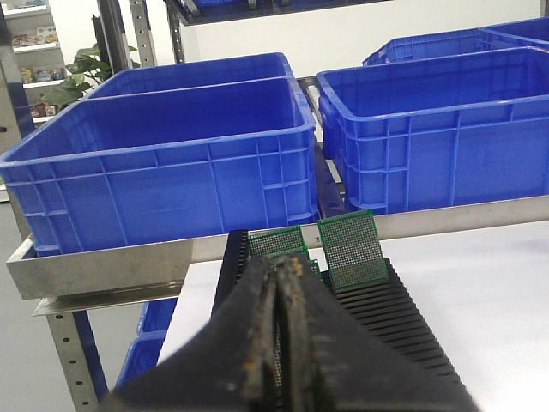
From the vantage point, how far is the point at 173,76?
1.085m

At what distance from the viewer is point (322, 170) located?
763 millimetres

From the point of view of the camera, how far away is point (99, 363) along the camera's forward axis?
2.718ft

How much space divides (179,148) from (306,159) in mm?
166

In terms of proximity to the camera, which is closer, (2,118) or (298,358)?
(298,358)

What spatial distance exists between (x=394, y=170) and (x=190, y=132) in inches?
17.03

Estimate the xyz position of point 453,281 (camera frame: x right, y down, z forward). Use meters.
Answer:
(0.203, 0.108, 0.484)

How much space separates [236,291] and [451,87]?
33.18 inches

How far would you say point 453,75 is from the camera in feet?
2.697

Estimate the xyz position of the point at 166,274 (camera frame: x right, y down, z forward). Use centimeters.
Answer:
(-15.8, 12.7, 61.3)

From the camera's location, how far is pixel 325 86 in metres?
0.719

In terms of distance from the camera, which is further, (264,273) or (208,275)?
(208,275)

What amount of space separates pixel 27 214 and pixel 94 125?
29.1 cm

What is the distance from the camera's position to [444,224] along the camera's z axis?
603 mm

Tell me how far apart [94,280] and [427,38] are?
161.8 cm

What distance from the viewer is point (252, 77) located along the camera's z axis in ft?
3.603

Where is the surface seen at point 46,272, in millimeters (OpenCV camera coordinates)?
(-324, 121, 602)

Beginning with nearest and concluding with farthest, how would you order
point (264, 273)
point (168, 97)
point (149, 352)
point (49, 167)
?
1. point (264, 273)
2. point (49, 167)
3. point (168, 97)
4. point (149, 352)

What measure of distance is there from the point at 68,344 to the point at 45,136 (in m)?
0.377

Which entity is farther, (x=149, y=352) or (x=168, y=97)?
(x=149, y=352)

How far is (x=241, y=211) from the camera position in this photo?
59.0cm

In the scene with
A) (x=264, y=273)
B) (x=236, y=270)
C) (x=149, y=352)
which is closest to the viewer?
(x=264, y=273)

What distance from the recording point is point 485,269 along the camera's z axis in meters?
0.499
